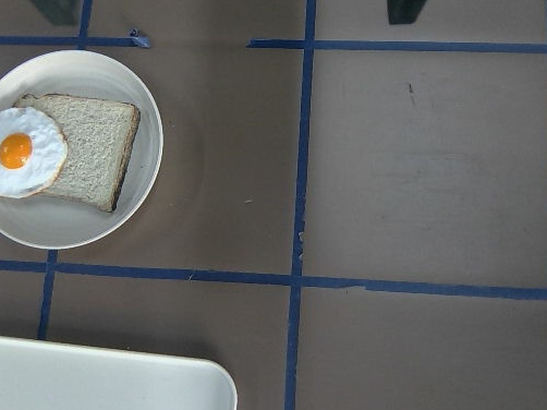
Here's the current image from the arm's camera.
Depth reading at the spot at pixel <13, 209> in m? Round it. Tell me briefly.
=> About 0.50 m.
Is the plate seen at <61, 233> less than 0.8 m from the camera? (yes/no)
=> yes
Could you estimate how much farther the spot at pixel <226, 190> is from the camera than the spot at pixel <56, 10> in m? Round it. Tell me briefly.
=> Close to 0.36 m.
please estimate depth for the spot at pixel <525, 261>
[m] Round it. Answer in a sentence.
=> The spot at pixel <525, 261> sits about 0.46 m away.
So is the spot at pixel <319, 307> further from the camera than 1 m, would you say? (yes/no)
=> no
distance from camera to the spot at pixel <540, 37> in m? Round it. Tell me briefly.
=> 0.49 m or so.
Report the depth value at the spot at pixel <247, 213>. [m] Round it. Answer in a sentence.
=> I'd say 0.49 m.
